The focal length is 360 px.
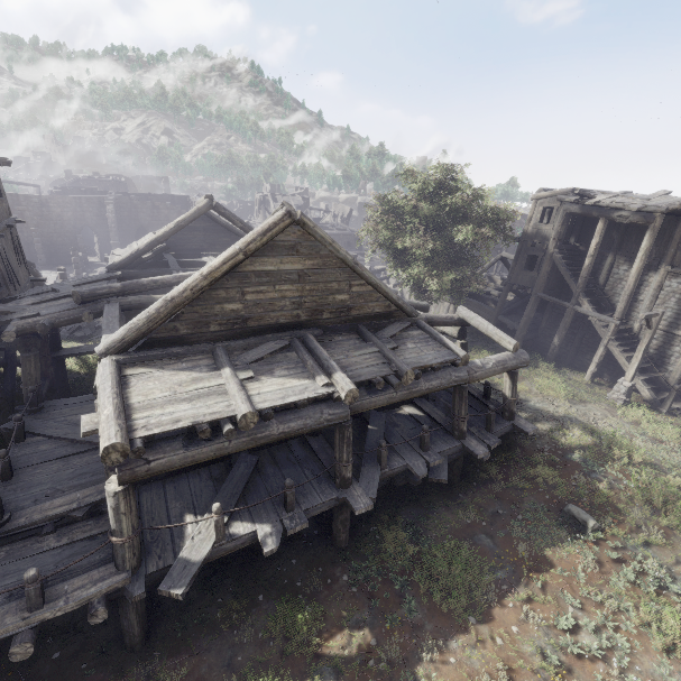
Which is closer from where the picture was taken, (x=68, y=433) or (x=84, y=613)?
(x=84, y=613)

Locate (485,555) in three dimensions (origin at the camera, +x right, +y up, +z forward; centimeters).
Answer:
(359, -534, 893)

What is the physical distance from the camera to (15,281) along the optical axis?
49.9 ft

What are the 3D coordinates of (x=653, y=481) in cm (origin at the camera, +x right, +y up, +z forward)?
(883, -398, 1014)

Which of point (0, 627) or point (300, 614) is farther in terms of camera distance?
point (300, 614)

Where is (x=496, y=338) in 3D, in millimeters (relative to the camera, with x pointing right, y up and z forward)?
(5112, 81, 11766)

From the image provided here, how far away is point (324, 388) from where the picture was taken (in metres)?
7.98

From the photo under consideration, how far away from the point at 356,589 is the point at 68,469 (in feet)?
24.4

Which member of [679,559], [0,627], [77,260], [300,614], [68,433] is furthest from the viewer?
[77,260]

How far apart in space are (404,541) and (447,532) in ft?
4.00

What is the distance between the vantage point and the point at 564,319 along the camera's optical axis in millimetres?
20601

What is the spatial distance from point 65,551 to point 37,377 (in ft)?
20.0

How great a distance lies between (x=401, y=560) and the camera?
8.77m

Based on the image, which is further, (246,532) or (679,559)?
(679,559)

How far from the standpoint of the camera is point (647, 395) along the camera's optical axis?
1745cm

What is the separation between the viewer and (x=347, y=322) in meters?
10.4

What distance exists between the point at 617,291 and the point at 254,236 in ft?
69.6

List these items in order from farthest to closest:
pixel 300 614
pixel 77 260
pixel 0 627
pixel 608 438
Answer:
pixel 77 260, pixel 608 438, pixel 300 614, pixel 0 627

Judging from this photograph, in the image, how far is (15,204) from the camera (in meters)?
35.0

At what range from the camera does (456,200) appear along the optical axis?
19794mm

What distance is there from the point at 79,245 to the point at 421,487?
40892mm

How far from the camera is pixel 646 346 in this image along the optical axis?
1615 cm

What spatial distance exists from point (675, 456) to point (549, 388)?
5036 millimetres
